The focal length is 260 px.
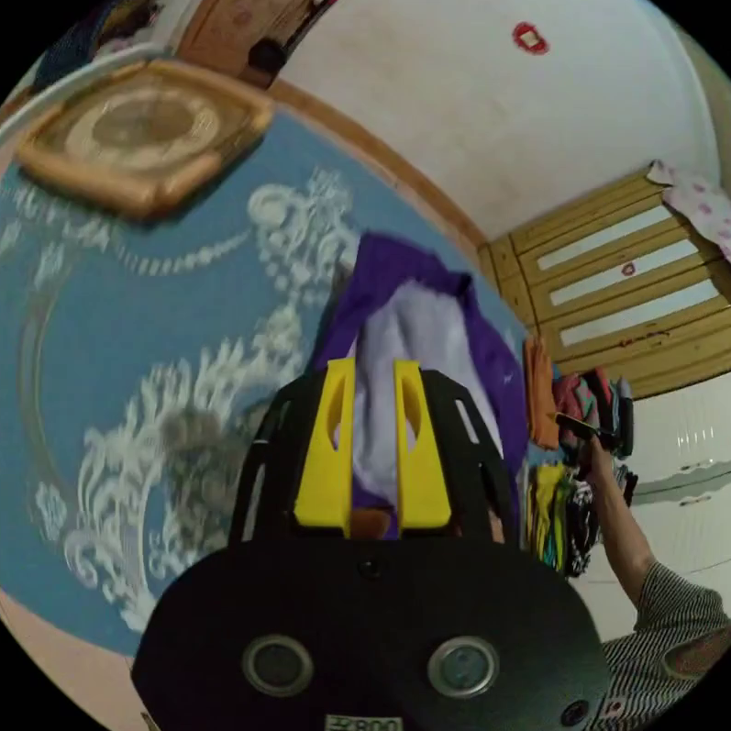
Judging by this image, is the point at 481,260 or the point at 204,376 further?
the point at 481,260

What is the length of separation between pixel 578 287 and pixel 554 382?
1.060 m

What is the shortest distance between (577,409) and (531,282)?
1.365 meters

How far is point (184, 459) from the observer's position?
0.691ft

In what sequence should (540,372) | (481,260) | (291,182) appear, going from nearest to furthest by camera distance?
(291,182)
(540,372)
(481,260)

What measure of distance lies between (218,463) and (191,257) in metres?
0.246

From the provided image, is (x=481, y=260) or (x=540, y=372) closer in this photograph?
(x=540, y=372)

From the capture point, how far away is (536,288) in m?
1.838

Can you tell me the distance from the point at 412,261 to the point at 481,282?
0.411 meters

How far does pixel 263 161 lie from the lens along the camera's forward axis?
0.359 metres

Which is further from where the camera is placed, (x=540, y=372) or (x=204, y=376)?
(x=540, y=372)

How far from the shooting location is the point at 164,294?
0.768ft

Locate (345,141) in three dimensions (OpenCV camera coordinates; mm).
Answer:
(-166, -1686, 1513)

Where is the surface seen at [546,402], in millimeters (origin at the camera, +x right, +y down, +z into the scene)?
(695, 137, 836)

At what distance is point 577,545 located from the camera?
0.490 metres

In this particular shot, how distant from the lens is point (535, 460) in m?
0.774

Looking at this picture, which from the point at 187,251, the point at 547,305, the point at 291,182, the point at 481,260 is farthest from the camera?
the point at 481,260

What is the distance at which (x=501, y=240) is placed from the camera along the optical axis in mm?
2254

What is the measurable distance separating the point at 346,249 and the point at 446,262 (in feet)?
1.103

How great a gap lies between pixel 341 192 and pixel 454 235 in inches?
82.53

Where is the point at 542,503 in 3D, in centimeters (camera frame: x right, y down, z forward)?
(56.9, 44.4, 63.4)

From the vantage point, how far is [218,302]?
0.902 ft

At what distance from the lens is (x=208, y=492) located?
21.6cm
